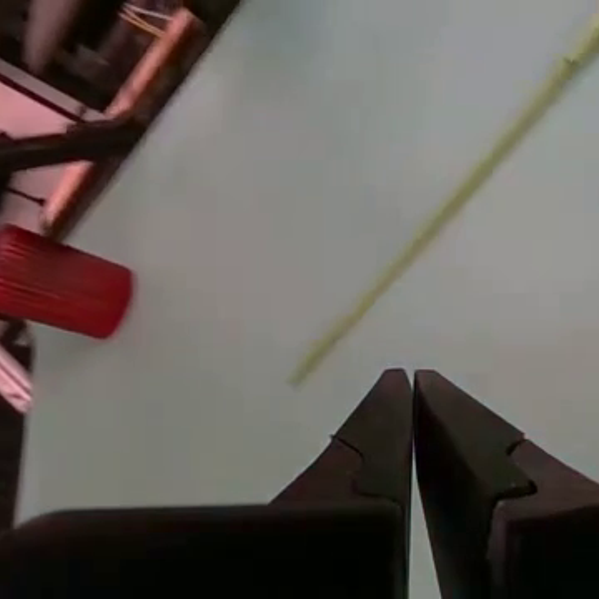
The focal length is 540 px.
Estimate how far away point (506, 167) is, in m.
0.210
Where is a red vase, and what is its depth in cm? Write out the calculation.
Pixel: (39, 282)
Edges: (9, 316), (36, 236)
Size in the image = sqrt((36 - 9)^2 + (316 - 236)^2) = 84 px
Actual size ≈ 5.6 cm
Distance from the camera = focal length * actual size / size in the image = 540 * 5.6 / 84 = 36.0 cm
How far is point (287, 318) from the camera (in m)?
0.269
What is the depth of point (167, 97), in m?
0.464
